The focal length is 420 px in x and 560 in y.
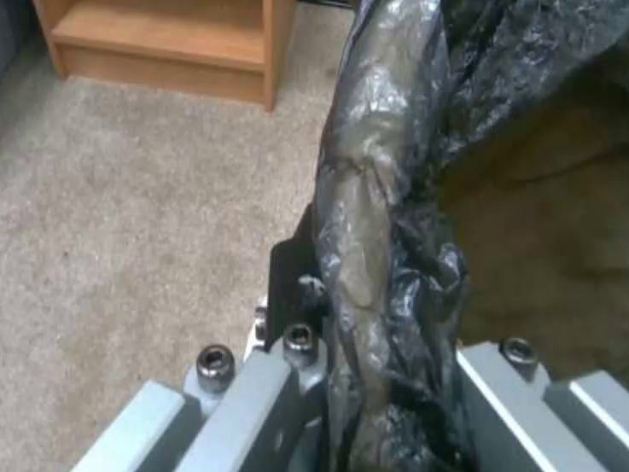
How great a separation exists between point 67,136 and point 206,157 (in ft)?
0.713

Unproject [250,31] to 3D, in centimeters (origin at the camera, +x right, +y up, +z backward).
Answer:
(-10.6, 25.2, -67.6)

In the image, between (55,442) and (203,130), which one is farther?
(203,130)

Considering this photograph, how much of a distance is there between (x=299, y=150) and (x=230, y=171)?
0.110m

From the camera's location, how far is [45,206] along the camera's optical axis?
0.523m

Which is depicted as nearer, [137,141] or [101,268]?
[101,268]

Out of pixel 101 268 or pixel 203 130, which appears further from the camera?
pixel 203 130

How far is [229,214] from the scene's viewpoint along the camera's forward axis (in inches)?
21.56

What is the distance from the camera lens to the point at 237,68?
64.2 centimetres

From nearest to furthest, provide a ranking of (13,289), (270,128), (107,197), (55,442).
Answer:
(55,442) → (13,289) → (107,197) → (270,128)

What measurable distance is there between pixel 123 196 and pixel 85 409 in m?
0.231

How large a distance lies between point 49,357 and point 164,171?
240 mm

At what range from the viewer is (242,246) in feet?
1.712

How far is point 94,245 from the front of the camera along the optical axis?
499mm

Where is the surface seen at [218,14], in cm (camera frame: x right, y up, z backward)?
(-16.4, 28.3, -69.7)

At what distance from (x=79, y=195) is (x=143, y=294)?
0.169 metres

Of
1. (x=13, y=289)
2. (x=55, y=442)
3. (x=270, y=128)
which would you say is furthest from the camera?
(x=270, y=128)

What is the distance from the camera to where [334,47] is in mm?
802

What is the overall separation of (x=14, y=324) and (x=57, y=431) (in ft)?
0.394

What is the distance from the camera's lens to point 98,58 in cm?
65.5

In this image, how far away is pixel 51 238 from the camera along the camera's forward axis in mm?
498

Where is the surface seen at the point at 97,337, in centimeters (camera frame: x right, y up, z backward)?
(-23.8, -8.4, -43.4)

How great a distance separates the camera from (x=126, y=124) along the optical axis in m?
0.624
